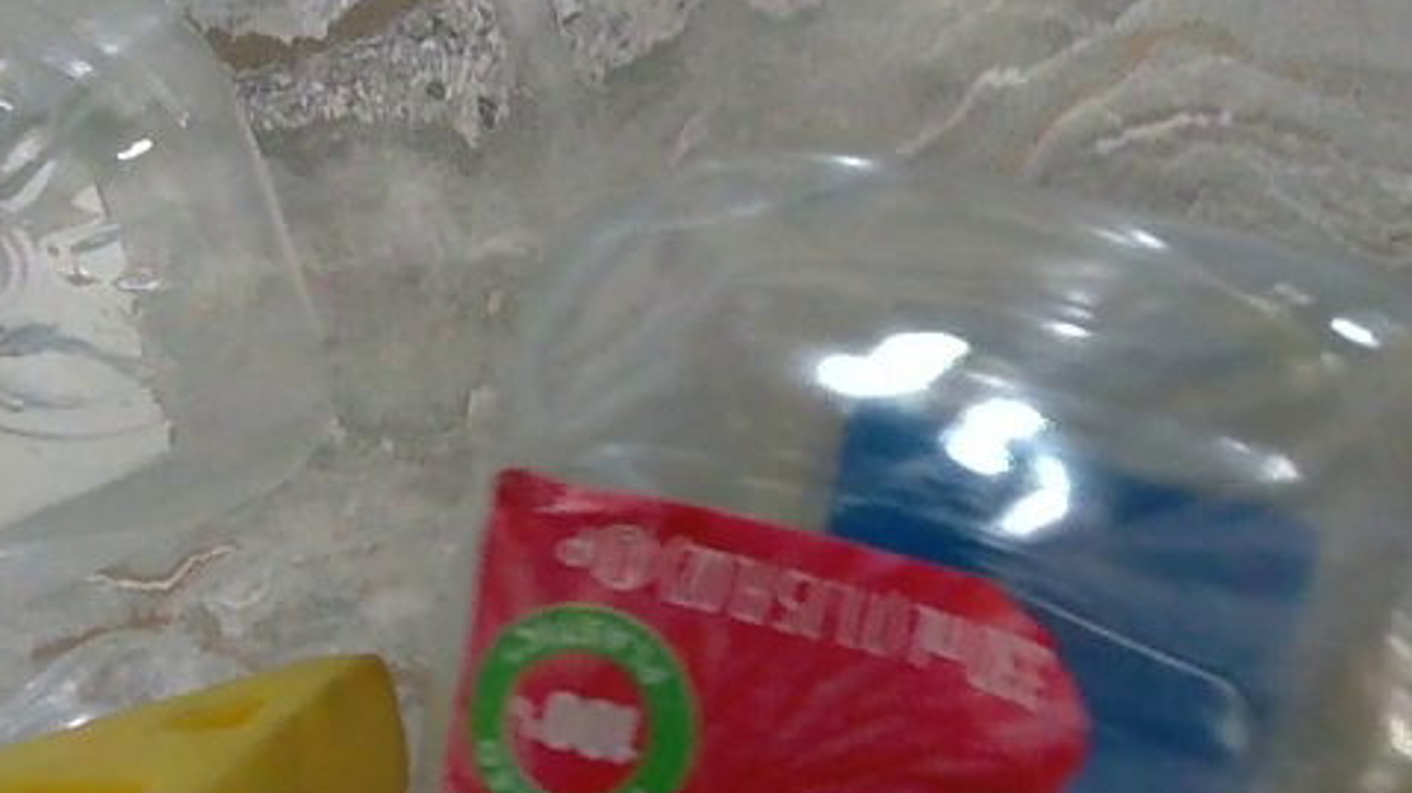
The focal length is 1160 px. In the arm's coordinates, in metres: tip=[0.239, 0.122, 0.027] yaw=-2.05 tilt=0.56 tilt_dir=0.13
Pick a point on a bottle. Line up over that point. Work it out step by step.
Bottle: at (113, 328)
Where the gripper would land: (911, 659)
Offset right in the picture ≈ -0.096 m
Offset up in the picture ≈ 0.031 m
Picture right, in the arm's axes = (cos(yaw), sin(yaw)) = (cos(-2.05), sin(-2.05)) = (-0.461, -0.887)
Picture up, in the arm's axes = (-sin(yaw), cos(yaw)) = (0.887, -0.461)
Move = offset right · picture right + offset up · picture up = -0.096 · (-0.461, -0.887) + 0.031 · (0.887, -0.461) = (0.072, 0.071) m
Target = tip + move = (0.239, 0.122) + (0.072, 0.071) = (0.311, 0.193) m
Length of the move = √(0.072² + 0.071²) = 0.101 m
Lined up to begin with (within 0.02 m)? 0.101 ≥ 0.02, so no
